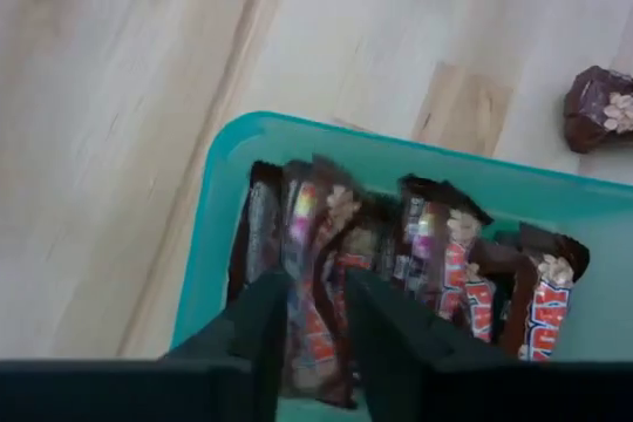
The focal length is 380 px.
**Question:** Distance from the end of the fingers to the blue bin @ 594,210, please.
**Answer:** Roughly 14.2 cm.

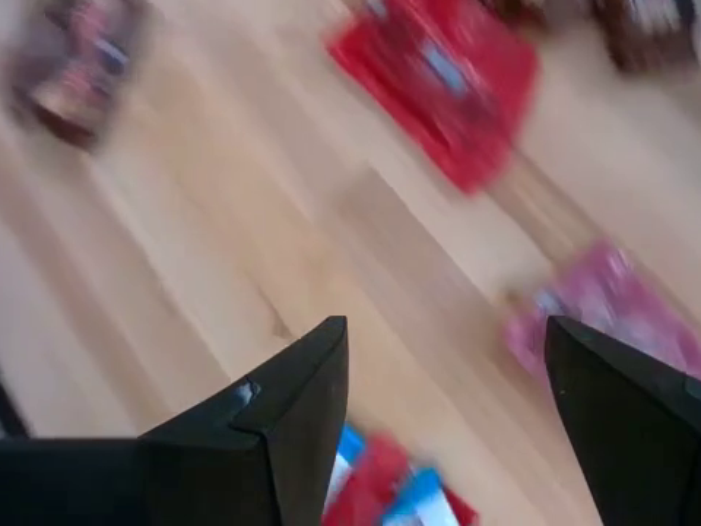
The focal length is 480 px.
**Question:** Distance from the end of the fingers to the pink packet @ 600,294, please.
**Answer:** Roughly 11.2 cm.

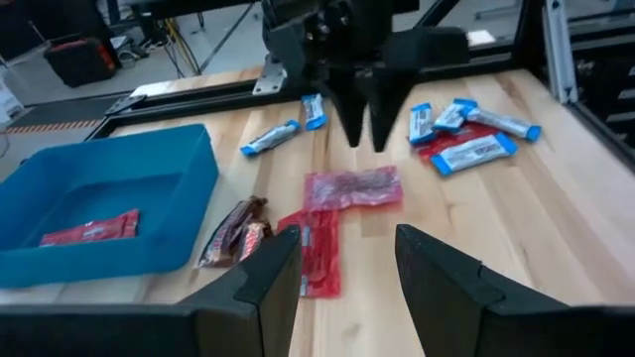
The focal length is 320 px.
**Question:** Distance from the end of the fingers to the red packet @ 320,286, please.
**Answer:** Roughly 19.1 cm.

